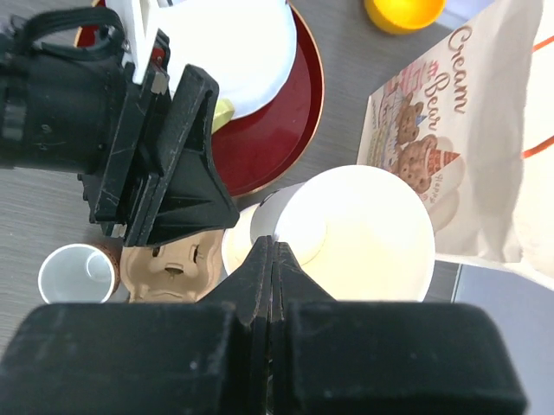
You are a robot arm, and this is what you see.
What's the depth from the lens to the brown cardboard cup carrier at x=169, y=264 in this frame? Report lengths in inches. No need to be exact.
~16 inches

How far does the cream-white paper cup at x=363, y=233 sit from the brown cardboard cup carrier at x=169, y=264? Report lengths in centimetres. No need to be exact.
~27 centimetres

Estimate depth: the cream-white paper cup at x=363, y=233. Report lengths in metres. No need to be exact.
~0.20 metres

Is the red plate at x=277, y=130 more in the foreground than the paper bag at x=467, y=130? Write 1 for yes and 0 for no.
0

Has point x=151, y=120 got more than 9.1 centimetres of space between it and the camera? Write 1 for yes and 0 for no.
1

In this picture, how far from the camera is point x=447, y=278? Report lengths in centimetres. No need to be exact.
~51 centimetres

